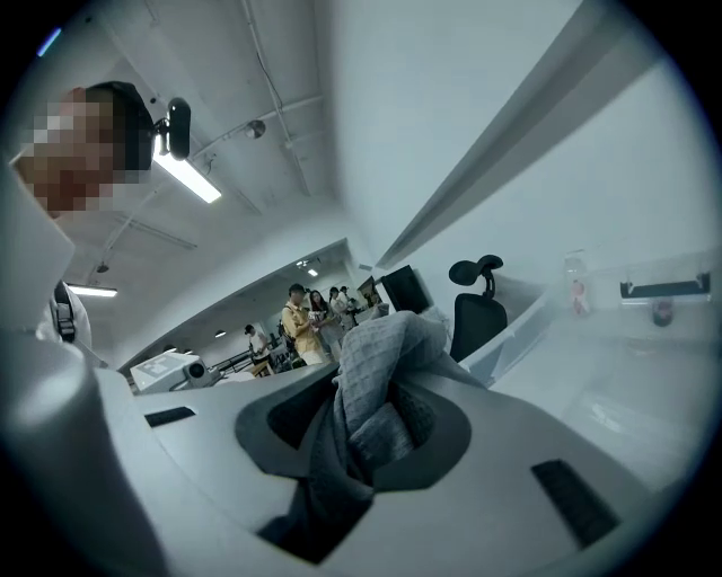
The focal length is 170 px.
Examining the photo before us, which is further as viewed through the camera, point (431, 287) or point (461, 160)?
point (431, 287)

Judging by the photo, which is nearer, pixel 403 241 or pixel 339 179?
pixel 403 241

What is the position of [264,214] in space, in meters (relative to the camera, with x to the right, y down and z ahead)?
(-1.647, -1.252, 2.753)

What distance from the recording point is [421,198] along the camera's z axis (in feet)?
2.91

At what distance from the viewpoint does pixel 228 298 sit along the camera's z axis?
2710mm

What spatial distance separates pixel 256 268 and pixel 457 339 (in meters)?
2.98

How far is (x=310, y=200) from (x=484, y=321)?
10.003 feet

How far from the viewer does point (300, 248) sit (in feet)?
9.03

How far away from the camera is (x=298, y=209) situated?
279.0 cm

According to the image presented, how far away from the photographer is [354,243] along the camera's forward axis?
109.26 inches

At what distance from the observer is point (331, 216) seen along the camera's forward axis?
2.80 metres

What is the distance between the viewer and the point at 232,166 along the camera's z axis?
1611mm

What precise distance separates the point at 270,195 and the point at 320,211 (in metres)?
0.92

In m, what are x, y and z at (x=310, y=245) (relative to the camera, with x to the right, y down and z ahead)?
(-0.750, -0.647, 2.762)

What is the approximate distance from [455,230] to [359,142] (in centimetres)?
101.6

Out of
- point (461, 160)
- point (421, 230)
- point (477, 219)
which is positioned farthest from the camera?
point (421, 230)

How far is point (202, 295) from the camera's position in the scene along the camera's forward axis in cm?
260.6
